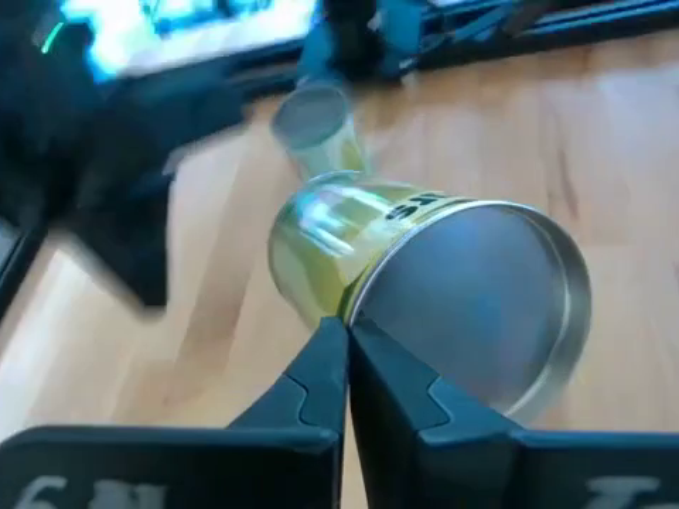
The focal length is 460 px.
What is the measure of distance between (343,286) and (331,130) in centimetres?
24.9

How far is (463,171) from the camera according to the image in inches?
15.42

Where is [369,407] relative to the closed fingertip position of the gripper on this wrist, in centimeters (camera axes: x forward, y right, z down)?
(-3.0, 0.4, 0.7)

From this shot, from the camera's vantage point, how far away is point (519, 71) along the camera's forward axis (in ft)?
1.411

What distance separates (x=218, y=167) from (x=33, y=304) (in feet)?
0.831

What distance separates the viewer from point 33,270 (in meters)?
0.503

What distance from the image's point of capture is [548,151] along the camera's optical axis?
37.5 cm

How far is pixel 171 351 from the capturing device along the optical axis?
38.5cm

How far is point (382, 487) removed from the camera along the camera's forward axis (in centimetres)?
7.5

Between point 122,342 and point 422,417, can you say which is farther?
point 122,342

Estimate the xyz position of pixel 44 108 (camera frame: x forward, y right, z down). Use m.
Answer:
(0.182, -0.124, -0.062)

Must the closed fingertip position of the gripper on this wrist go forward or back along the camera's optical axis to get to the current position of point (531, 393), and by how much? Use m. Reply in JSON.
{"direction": "forward", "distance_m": 0.024}

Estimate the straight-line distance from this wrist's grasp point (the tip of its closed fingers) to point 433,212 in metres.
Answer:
0.037

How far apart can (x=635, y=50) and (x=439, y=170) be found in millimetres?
189

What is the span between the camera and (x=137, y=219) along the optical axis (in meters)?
0.218

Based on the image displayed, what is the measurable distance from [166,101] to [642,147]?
0.341 metres

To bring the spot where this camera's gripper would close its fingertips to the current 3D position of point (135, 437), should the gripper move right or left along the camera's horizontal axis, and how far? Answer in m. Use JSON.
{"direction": "left", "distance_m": 0.016}

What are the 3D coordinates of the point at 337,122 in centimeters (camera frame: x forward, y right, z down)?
(33.9, -0.2, -9.7)

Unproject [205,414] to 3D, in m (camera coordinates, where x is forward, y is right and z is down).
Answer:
(0.344, -0.104, 0.124)

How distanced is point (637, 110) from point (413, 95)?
185mm

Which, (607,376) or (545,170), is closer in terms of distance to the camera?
(607,376)

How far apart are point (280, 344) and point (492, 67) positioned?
32.3 cm

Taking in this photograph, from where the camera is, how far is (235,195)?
0.465 m

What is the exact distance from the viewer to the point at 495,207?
0.121m

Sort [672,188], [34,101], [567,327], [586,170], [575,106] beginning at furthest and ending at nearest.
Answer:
[575,106], [586,170], [672,188], [34,101], [567,327]

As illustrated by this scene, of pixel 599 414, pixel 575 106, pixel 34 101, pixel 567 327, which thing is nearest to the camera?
pixel 567 327

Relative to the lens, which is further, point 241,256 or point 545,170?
point 241,256
